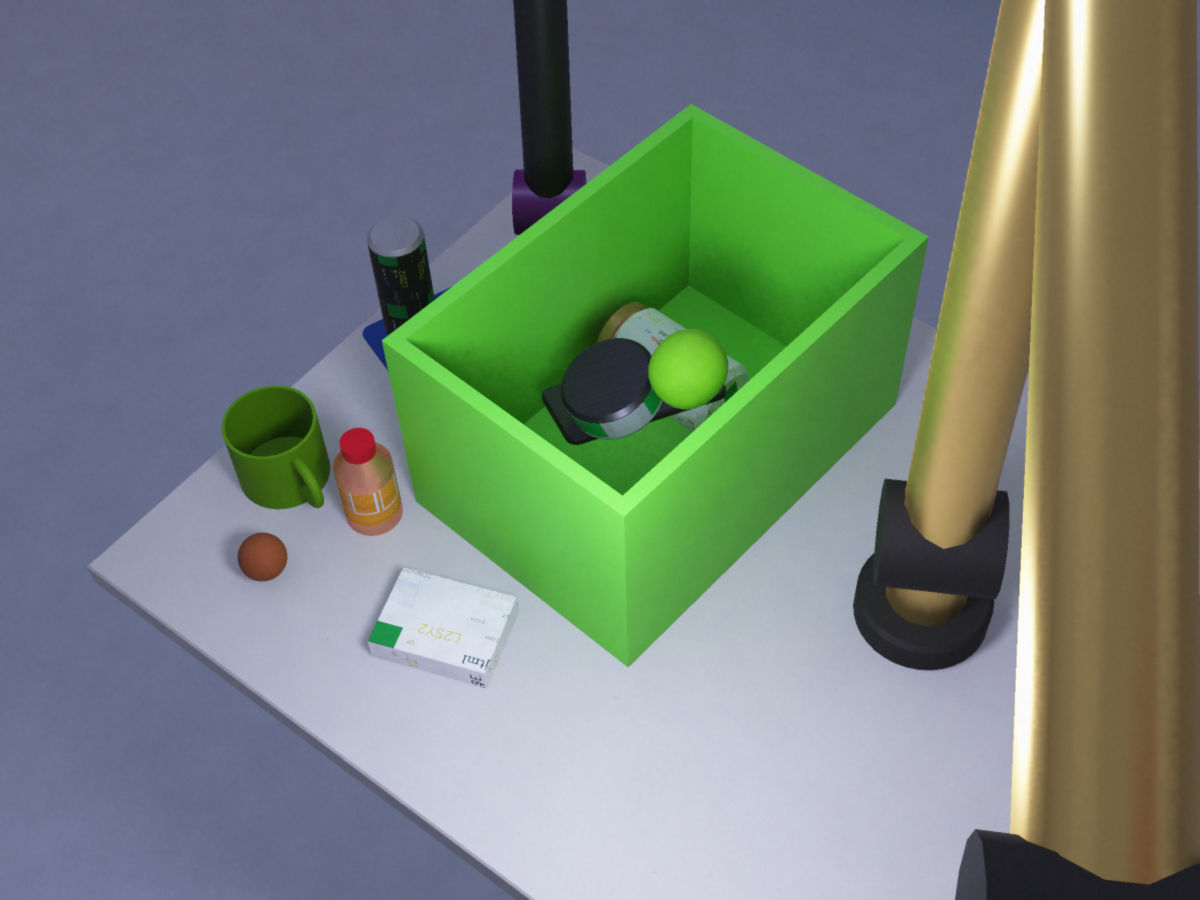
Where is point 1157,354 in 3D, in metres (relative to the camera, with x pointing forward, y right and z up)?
(0.603, 0.218, 0.037)

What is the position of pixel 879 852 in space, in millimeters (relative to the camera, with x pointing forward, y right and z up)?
(1187, 215, -310)

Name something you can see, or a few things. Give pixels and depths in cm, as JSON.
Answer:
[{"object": "mug", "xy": [275, 433], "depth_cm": 144.3}, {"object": "box", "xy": [444, 627], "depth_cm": 129.1}]

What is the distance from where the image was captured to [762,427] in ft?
4.04

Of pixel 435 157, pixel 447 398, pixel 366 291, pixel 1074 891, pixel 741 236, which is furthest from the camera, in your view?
pixel 435 157

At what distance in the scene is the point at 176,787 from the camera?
1.97m

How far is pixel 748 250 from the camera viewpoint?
1.45 meters

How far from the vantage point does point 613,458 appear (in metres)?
1.42

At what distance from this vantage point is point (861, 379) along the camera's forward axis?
1347 millimetres

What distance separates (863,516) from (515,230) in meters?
0.42

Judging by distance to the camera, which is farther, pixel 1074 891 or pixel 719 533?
pixel 719 533

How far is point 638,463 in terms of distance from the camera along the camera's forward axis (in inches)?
55.89

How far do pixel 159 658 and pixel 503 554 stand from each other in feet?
3.05

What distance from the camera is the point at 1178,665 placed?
0.56m

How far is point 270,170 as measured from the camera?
2.67 metres

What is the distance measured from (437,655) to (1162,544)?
0.79m

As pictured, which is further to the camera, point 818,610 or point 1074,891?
point 818,610

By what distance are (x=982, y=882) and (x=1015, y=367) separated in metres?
0.58
